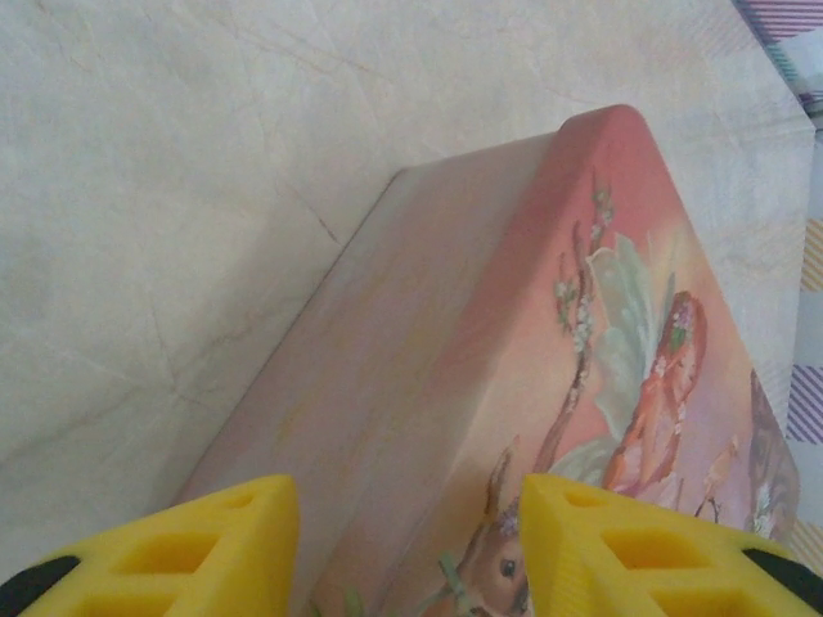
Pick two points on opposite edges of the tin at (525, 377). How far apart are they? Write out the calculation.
Physical span: about 18.1 cm
Endpoints: (186, 485), (729, 313)
Span in the image = sqrt((729 - 186)^2 + (485 - 313)^2) = 570 px
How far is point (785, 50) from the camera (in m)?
0.496
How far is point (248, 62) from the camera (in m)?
0.149
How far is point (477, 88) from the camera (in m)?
0.211
